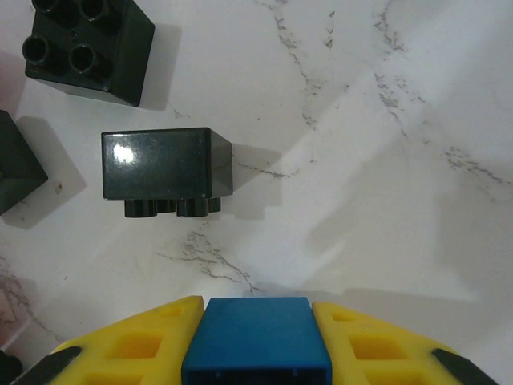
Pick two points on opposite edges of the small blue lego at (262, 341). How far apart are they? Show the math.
True span ≈ 3.1 cm
Edge pixels: (191, 341), (323, 341)
Span in pixels = 323 - 191 = 132 px
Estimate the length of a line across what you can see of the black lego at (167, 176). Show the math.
True span ≈ 2.4 cm
Edge pixels: (166, 129), (169, 212)
Span in pixels = √((169 - 166)² + (212 - 129)²) = 83 px
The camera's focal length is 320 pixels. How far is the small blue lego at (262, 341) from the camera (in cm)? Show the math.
Depth = focal length × true span / span in pixels = 320 × 3.1 / 132 = 7.5 cm
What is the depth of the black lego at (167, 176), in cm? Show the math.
Depth = focal length × true span / span in pixels = 320 × 2.4 / 83 = 9.3 cm
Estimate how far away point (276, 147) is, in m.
0.113
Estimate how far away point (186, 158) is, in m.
0.084
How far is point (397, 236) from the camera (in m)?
0.108
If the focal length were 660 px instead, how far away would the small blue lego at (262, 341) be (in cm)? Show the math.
Depth = focal length × true span / span in pixels = 660 × 3.1 / 132 = 15.5 cm
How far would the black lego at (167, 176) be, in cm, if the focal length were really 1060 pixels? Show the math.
Depth = focal length × true span / span in pixels = 1060 × 2.4 / 83 = 30.7 cm
